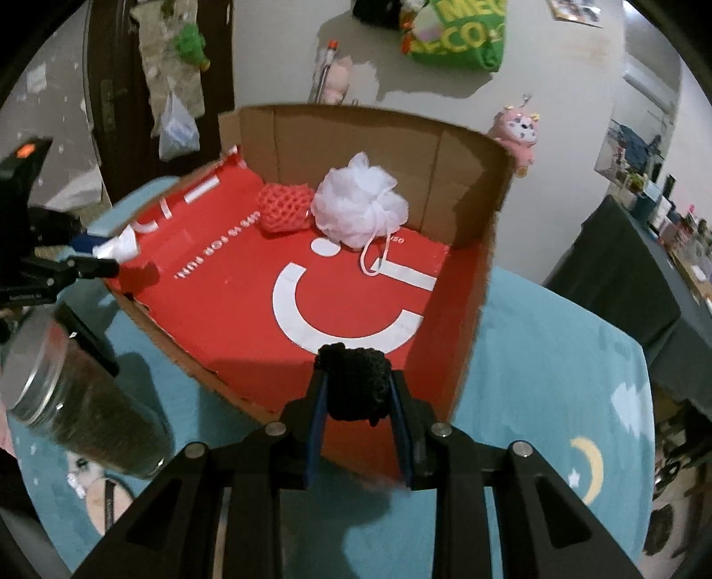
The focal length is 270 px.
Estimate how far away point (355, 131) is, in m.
0.254
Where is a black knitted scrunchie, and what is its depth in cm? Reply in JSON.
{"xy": [359, 374], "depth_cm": 10.8}
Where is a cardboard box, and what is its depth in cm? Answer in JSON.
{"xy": [453, 173], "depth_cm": 24.1}
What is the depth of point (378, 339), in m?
0.216
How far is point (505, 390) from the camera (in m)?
0.193
